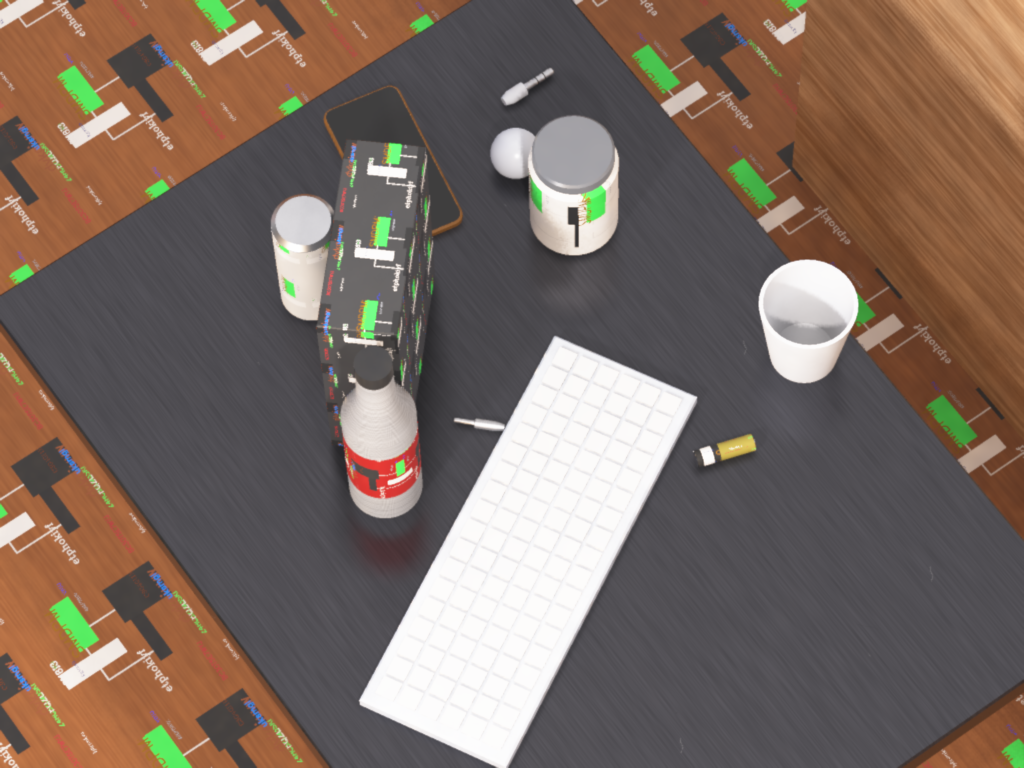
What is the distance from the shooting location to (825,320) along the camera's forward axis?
3.582 meters

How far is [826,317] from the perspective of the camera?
3578 mm

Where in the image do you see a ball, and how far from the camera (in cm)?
(512, 152), 362.9 cm

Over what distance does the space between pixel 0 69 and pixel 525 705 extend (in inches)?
55.01

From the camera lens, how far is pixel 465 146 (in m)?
3.679

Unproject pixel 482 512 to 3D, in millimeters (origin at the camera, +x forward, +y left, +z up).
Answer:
(3516, 24, -104)

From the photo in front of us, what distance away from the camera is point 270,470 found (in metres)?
3.553

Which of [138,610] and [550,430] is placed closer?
[550,430]

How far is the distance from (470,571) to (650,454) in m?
0.180

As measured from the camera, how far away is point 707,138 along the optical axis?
14.886 ft

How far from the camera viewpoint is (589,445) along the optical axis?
3539 millimetres

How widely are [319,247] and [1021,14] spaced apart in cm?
69.8

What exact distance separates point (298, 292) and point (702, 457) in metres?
0.359

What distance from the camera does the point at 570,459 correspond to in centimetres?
353.4

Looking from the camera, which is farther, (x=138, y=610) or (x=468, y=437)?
(x=138, y=610)

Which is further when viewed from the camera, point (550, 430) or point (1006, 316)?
point (1006, 316)

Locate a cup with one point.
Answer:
[807,318]

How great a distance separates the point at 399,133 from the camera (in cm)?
367.6

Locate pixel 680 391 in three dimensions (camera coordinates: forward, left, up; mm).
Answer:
(3562, -139, -6)
